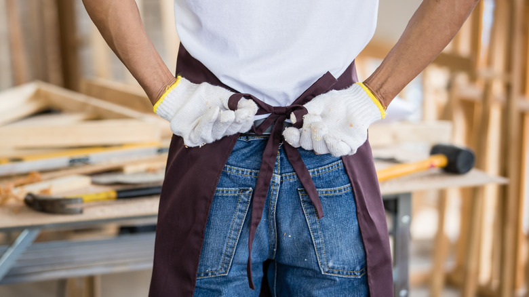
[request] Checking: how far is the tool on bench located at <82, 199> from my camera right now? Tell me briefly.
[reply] Its depth is about 1.90 meters.
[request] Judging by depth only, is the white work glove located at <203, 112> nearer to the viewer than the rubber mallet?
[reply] yes
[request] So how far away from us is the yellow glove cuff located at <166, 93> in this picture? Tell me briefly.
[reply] It's 1.40 meters away.
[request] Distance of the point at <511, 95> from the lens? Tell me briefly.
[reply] The camera is 2.74 meters from the point at <511, 95>.
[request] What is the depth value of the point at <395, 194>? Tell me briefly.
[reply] 2.08 meters or so.
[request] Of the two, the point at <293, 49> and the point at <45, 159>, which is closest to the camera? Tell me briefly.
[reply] the point at <293, 49>
